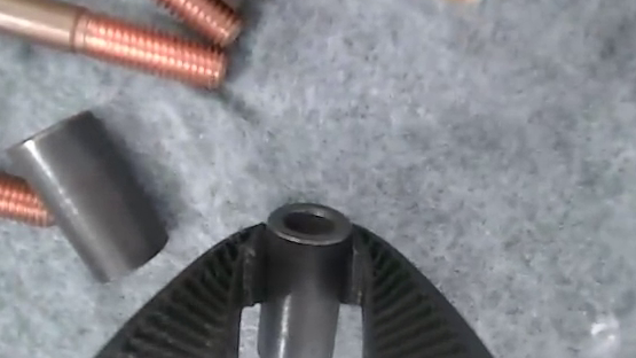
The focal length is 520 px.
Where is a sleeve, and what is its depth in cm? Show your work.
Location: (300, 297)
Opposite edges: (261, 289), (350, 289)
Apparent size = 350 - 261 = 89 px
True size: about 2.0 cm
Distance = focal length * true size / apparent size = 520 * 2.0 / 89 = 11.7 cm
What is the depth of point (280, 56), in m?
0.120
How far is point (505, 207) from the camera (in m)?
0.132
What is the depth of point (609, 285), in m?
0.139
